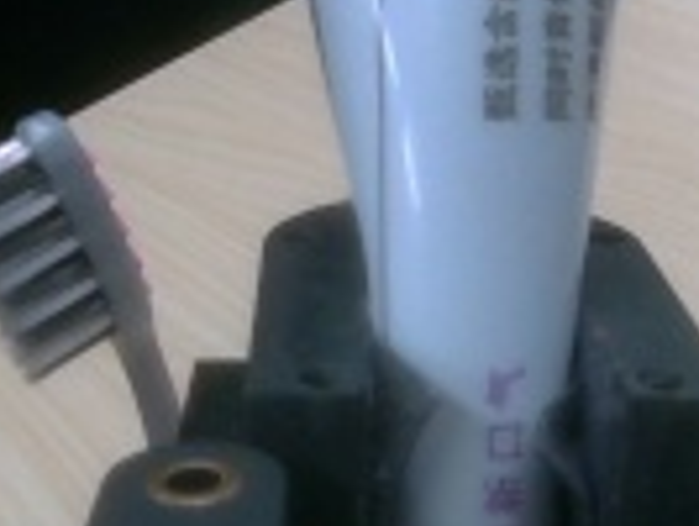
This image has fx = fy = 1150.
Tell me the distance from the camera to the spot at pixel <128, 270>.
Answer: 5.3 inches.
For my depth test, please say which of the spot at pixel <638, 139> and the spot at pixel <212, 155> is the farther object.
Answer: The spot at pixel <212, 155>.
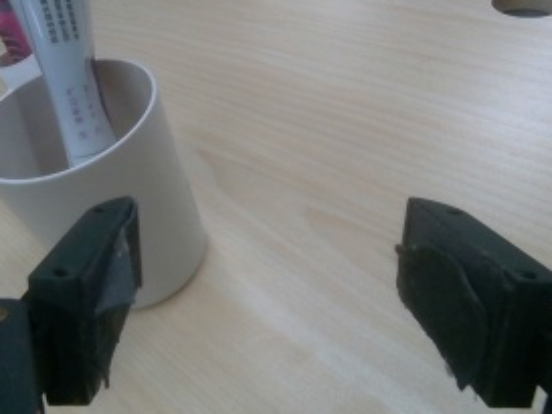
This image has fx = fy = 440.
Tell me the distance from the camera to the spot at pixel <516, 259>.
Answer: 3.0 inches.
For my depth test, please say which of the spot at pixel <239, 396> and the spot at pixel <441, 73> is the farther object.
Answer: The spot at pixel <441, 73>.
